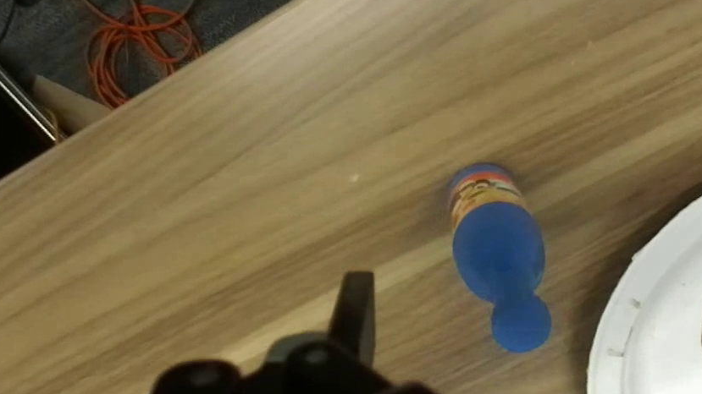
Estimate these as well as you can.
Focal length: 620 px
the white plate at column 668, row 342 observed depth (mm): 286
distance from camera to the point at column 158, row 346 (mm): 316
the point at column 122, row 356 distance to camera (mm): 320
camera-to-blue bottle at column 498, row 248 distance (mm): 197
